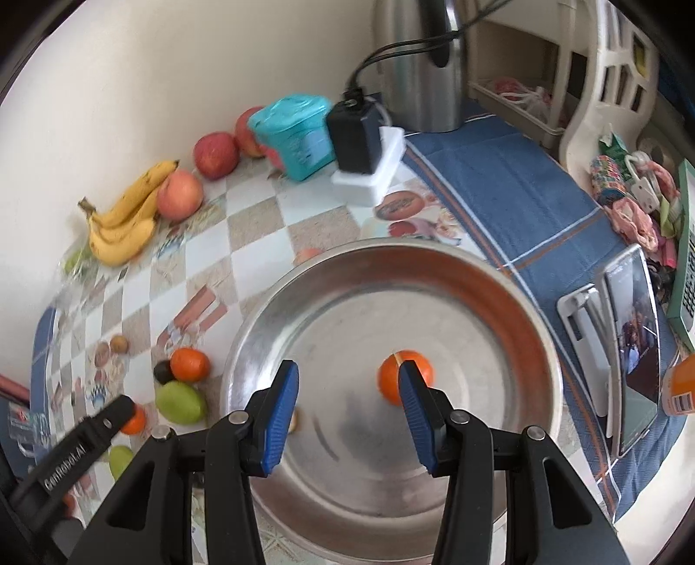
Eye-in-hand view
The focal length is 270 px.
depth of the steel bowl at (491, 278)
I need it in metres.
0.167 meters
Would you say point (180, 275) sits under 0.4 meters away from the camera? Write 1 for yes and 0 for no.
1
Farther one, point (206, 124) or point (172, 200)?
point (206, 124)
